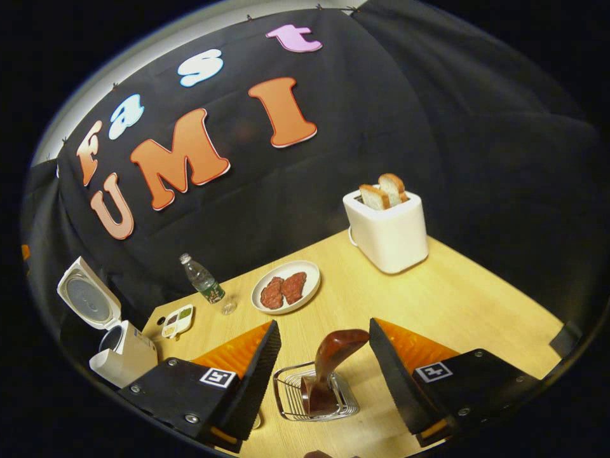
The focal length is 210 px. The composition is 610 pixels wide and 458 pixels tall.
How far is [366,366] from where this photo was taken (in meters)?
0.22

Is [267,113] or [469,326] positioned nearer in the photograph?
[469,326]

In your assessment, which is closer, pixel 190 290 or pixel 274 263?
pixel 274 263

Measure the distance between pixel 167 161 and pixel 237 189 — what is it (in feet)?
1.02

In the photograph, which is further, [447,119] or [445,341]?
[447,119]

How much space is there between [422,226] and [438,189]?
0.50 metres

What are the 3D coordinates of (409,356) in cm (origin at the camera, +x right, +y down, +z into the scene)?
(5.4, 7.7, 7.7)

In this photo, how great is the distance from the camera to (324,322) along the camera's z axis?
1.172 ft

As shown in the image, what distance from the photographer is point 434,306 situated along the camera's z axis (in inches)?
10.54

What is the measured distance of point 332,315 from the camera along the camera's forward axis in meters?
0.36

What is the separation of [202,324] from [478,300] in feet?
2.29

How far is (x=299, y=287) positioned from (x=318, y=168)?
1.439ft

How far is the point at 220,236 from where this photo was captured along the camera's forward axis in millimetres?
718

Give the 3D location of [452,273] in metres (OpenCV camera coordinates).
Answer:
(0.283, 0.098, 0.308)

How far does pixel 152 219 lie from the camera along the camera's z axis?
65.8 centimetres

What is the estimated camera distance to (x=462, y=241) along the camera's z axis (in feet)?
2.28

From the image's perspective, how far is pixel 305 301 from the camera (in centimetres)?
42.5

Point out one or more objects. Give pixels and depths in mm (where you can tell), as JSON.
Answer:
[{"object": "wooden spoon", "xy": [333, 356]}, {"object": "plate", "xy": [285, 286], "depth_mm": 511}, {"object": "wire chopstick holder", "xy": [307, 397]}, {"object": "cooker", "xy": [123, 359]}, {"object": "table", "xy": [469, 298], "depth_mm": 238}]
